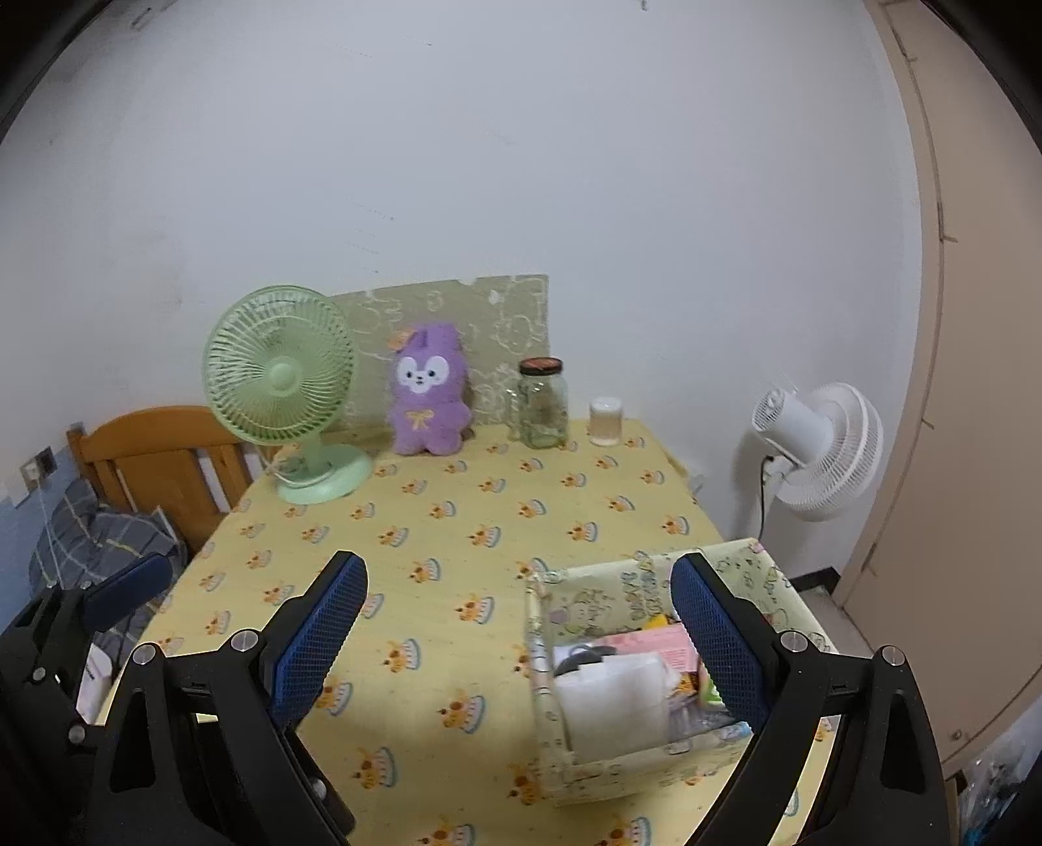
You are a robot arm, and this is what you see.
Operator: From the camera's view, can you rule out the green desk fan located at [280, 353] being to the left of the white floor fan located at [826, 433]?
Robot: no
Operator: To push the white floor fan located at [826, 433] toward the purple plush rabbit, should I put my hand on the right or left side of the white floor fan located at [826, 433], as seen from the camera?
Robot: right
Operator: If both were the same real size, which would look bigger in the photo: the green desk fan located at [280, 353] or the purple plush rabbit?
Robot: the green desk fan
